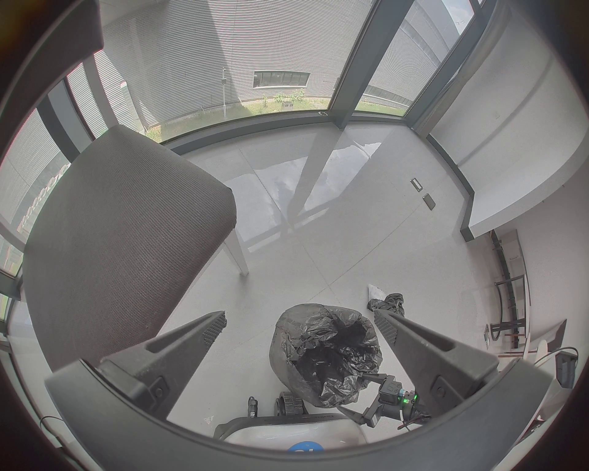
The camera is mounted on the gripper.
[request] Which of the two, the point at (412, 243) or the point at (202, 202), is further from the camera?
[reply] The point at (412, 243)
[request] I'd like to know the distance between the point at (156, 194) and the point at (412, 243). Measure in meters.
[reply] 1.059 metres
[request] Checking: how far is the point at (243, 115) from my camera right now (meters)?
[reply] 0.736 metres
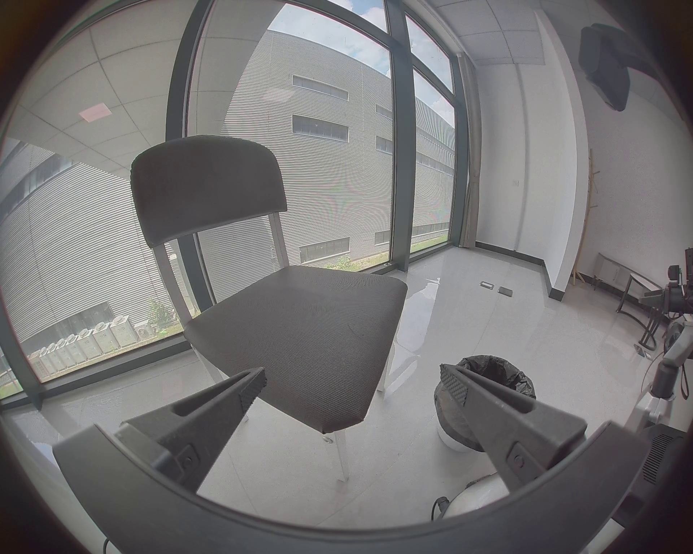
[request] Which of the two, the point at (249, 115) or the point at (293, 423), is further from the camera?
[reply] The point at (249, 115)
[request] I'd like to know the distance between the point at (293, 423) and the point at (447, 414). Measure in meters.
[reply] 0.453 metres
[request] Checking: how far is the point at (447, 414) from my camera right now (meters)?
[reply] 0.344 metres
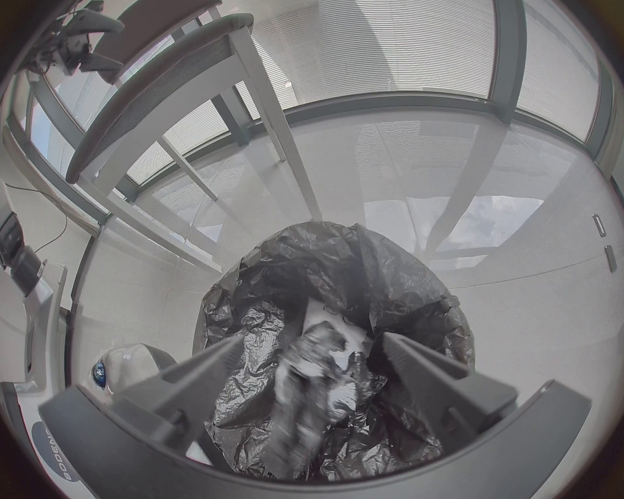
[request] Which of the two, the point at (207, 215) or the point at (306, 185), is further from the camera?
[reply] The point at (207, 215)
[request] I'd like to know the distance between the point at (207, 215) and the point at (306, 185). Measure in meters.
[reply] 0.481 metres
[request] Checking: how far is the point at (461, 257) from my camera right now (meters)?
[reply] 0.308 metres
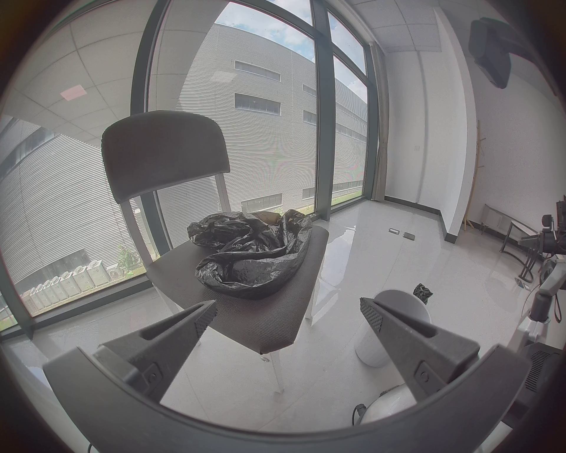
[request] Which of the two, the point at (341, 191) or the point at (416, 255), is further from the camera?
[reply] The point at (341, 191)
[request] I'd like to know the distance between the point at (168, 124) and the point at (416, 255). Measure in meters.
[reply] 1.633 metres
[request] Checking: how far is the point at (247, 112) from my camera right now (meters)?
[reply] 0.885 metres
